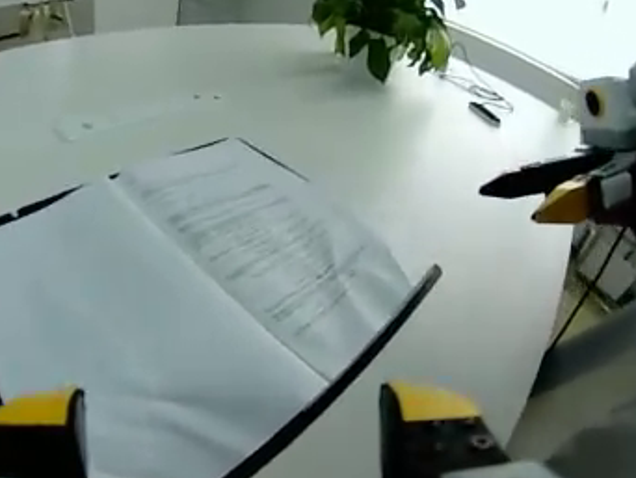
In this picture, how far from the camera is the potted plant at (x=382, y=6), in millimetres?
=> 772 millimetres.
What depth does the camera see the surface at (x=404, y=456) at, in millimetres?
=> 79 millimetres.
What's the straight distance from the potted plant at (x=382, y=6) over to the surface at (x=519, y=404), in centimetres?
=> 82 centimetres.
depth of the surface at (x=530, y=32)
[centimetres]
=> 187 centimetres.
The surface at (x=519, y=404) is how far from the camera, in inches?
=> 11 inches.
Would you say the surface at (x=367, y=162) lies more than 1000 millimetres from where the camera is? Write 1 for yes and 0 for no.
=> 0
